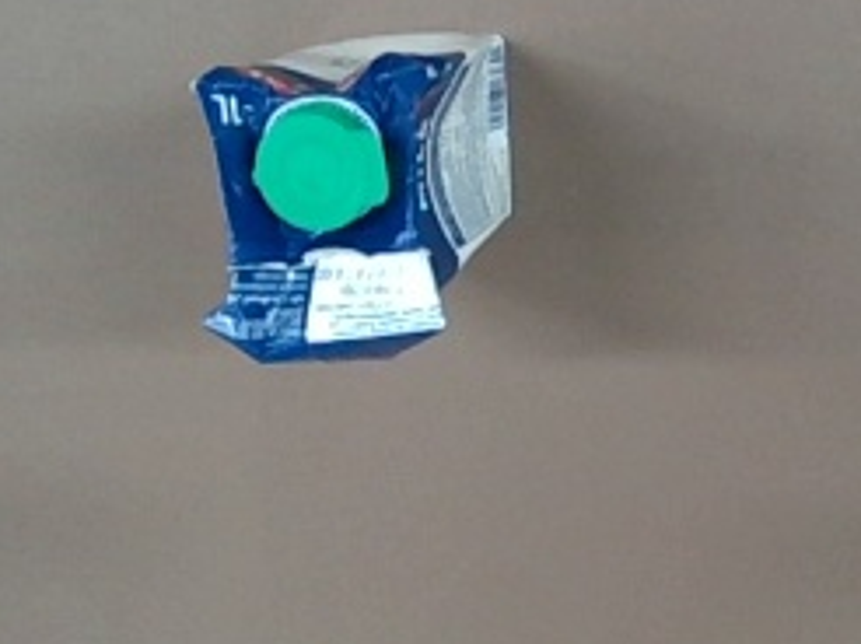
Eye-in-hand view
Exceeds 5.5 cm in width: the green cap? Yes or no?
No
